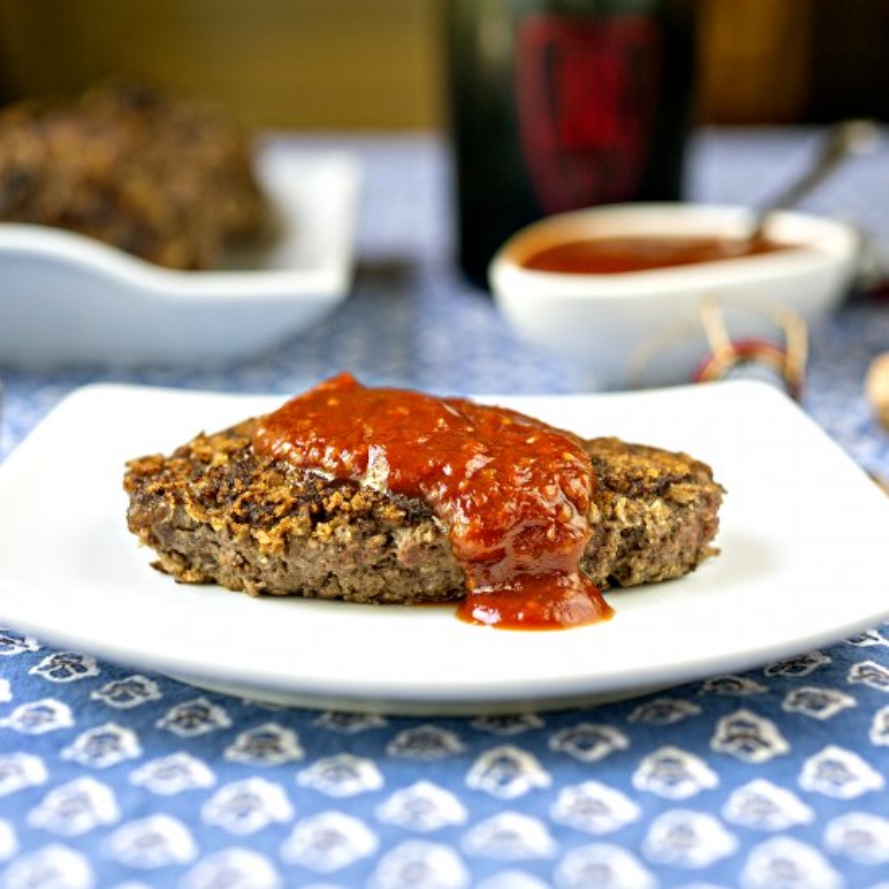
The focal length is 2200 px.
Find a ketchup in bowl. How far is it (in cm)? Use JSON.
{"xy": [640, 254], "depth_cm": 70.7}
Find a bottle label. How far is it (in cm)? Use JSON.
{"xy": [585, 105], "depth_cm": 74.6}
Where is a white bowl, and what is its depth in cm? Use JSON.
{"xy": [666, 298], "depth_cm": 64.4}
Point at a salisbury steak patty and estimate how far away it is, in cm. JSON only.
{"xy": [391, 532], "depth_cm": 46.5}
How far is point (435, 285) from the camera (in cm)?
81.0
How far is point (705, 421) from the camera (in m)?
0.54
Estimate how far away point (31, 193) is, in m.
0.69
